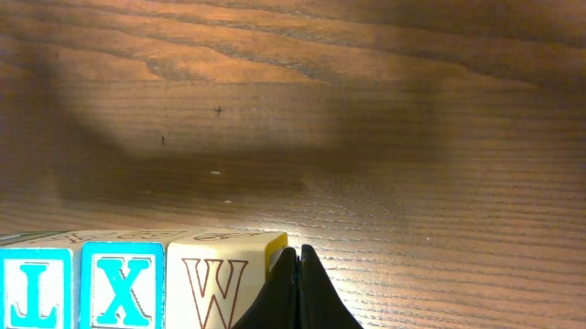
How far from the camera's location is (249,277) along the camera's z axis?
82mm

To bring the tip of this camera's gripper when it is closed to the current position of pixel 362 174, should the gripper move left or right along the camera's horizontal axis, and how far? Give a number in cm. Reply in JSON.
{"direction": "right", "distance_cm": 3.8}

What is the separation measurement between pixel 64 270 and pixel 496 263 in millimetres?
177

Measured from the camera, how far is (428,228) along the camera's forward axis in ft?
0.49

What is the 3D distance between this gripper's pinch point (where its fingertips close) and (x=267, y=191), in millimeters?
71

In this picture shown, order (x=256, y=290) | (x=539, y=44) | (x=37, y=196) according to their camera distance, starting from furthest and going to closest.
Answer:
(x=37, y=196), (x=539, y=44), (x=256, y=290)

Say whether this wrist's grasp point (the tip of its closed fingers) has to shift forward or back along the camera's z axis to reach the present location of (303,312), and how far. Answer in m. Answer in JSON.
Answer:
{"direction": "back", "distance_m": 0.037}

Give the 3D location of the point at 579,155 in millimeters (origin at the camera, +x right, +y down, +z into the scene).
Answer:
(137, -4, 140)

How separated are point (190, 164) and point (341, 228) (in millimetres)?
91

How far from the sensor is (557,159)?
0.463 feet

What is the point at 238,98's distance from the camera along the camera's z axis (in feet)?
0.55

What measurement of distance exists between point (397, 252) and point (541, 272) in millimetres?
66

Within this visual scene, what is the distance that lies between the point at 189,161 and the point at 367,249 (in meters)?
0.11

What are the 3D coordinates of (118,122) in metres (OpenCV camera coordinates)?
(-0.103, -0.025, 0.178)

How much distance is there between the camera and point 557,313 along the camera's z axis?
139 millimetres

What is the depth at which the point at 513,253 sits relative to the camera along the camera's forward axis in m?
0.14

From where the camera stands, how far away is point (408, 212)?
15.1 cm

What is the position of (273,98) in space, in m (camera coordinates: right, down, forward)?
(-0.009, -0.036, 0.164)

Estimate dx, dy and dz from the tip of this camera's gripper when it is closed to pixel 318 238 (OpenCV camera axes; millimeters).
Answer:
(15, 5, 62)

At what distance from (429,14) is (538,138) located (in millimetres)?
82

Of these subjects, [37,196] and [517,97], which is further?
[37,196]

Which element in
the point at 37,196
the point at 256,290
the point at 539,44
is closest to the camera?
the point at 256,290

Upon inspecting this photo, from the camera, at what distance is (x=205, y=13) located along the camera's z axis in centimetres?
17.2

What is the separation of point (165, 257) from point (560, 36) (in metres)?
0.20

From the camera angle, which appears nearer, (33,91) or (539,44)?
(539,44)

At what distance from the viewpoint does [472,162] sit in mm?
147

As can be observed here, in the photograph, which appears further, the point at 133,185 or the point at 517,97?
the point at 133,185
